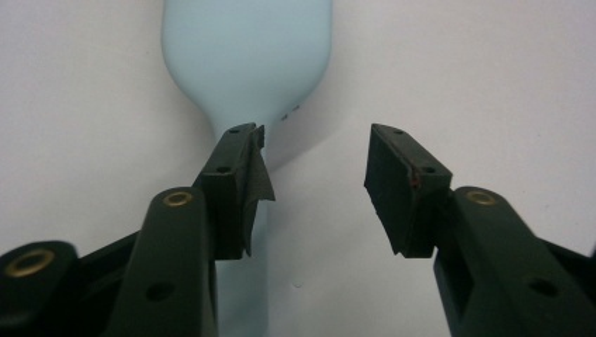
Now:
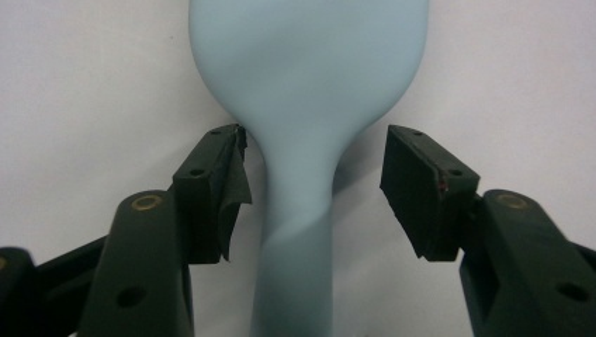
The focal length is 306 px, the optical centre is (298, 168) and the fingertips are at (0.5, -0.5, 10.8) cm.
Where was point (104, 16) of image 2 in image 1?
[93, 36]
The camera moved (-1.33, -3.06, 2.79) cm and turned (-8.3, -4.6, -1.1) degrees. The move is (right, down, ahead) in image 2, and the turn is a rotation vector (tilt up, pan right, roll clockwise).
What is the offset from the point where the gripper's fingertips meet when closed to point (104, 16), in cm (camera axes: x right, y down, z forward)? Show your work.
In image 1: (93, 36)
Lens distortion: small
Without the rotation = (93, 36) rotated by (8.3, 4.6, 1.1) degrees = (116, -16)
Shift in y = -16 − 16 = -32 px
Pixels from centre = -16 − 168 = -184 px
Depth = (focal length × move down − pixels from centre × move ahead) ÷ shift = (306 × (-3.06) − (-184) × 2.79) ÷ (-32) = (-936.36 − (-513.36)) ÷ (-32) = -423 ÷ (-32) = 13.2 cm
Right of the camera = (x − centre x) × depth ÷ focal length = (104 − 298) × 13.2 ÷ 306 = -8.4 cm
Down from the camera = (y − centre y) × depth ÷ focal length = (16 − 168) × 13.2 ÷ 306 = -6.6 cm
Offset = (right, down, depth) − fingertips = (-8.4, -6.6, 13.2) − (0.5, -0.5, 10.8) = (-8.9, -6.1, 2.4) cm
Between the fingers? no
